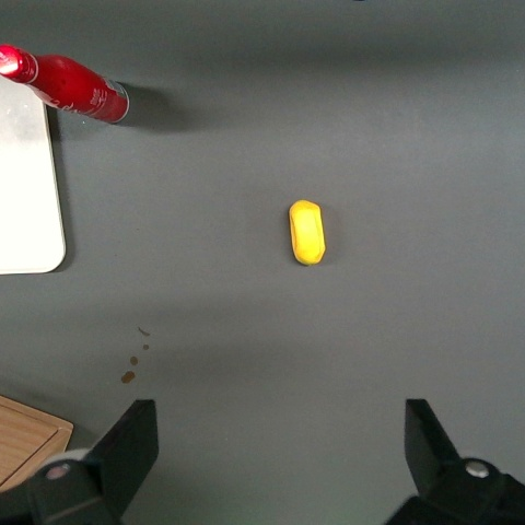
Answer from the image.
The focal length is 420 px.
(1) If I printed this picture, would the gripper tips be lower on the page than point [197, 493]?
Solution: No.
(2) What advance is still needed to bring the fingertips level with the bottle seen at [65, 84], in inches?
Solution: 10.8 in ahead.
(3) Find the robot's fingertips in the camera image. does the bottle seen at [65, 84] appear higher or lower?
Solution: In the camera image, the bottle seen at [65, 84] appears higher than the robot's fingertips.
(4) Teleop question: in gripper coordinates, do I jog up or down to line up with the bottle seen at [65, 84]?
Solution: Shift up.
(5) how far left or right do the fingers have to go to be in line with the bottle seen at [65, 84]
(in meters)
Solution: About 0.221 m left.
